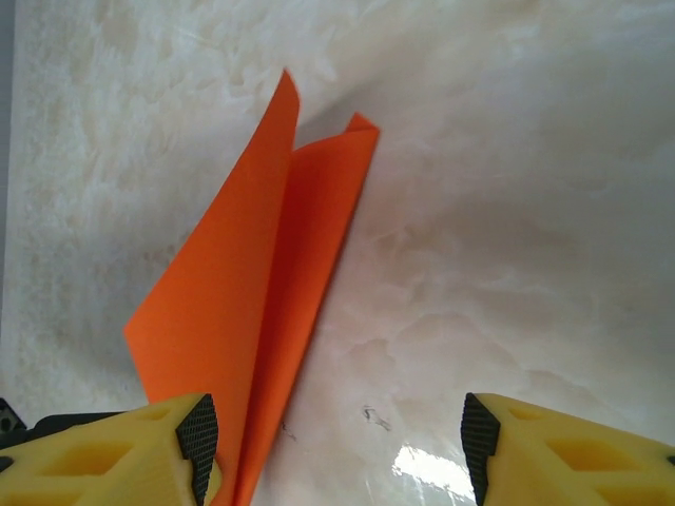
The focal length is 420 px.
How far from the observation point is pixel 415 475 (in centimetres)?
14.9

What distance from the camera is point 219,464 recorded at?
0.550 ft

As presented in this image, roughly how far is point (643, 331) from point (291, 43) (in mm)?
186

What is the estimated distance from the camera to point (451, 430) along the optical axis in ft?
0.461

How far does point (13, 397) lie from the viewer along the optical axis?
53.6cm

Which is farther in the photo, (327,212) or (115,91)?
(115,91)

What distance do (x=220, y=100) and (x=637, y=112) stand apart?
20.4 cm

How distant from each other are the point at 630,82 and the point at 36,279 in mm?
578

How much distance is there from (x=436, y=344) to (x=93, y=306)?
0.329 metres

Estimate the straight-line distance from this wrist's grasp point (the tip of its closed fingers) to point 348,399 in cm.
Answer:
8.1

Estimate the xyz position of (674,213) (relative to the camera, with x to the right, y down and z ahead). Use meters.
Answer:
(0.085, -0.011, 0.104)

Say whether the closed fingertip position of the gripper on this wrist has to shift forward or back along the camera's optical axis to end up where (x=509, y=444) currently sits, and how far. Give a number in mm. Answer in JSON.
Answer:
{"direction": "back", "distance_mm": 23}

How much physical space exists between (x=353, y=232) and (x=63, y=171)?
0.399 m

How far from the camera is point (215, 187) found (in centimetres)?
24.0

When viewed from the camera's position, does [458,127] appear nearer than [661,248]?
No

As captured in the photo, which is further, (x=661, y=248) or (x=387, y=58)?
(x=387, y=58)

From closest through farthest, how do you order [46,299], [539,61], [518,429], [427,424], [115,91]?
1. [518,429]
2. [539,61]
3. [427,424]
4. [115,91]
5. [46,299]

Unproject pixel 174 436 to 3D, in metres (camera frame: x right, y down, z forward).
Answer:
(-0.029, 0.032, 0.074)

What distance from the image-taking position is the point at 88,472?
7.2 centimetres

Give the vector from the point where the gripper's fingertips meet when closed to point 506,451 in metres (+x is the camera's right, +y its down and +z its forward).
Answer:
(0.029, -0.002, -0.022)

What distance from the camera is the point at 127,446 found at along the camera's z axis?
7.1 centimetres

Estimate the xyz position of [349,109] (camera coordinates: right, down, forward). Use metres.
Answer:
(0.005, -0.063, 0.176)

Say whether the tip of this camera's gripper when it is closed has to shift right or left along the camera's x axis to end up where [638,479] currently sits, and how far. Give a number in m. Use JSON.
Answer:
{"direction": "right", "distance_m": 0.042}

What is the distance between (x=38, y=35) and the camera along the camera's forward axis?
51.6 centimetres

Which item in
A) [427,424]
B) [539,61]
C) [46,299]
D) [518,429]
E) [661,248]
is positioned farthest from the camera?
[46,299]

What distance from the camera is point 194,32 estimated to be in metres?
0.263
